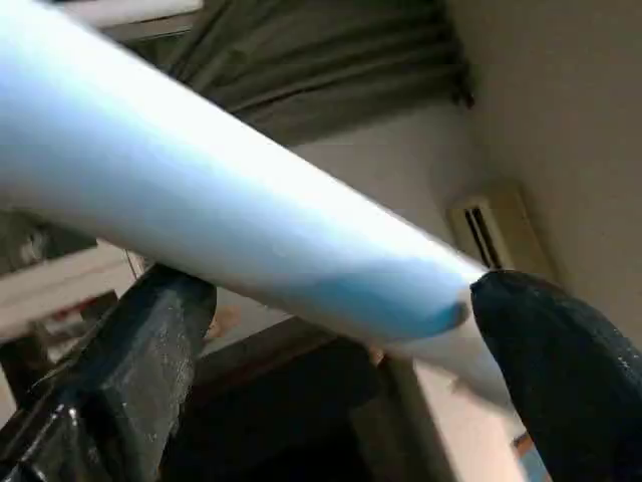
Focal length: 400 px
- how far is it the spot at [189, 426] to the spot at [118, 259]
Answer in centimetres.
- Around 53.0 centimetres
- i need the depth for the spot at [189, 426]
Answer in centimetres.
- Around 114.8 centimetres
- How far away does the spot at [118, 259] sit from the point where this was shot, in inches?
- Around 45.4 inches
